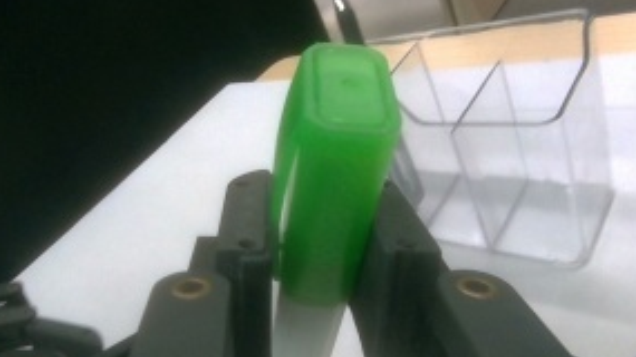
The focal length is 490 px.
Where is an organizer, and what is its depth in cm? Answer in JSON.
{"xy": [500, 170], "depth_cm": 21.1}
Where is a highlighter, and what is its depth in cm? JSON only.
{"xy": [340, 126], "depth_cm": 6.9}
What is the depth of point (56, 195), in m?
1.19
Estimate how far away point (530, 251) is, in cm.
23.8
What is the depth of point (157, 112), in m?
1.36
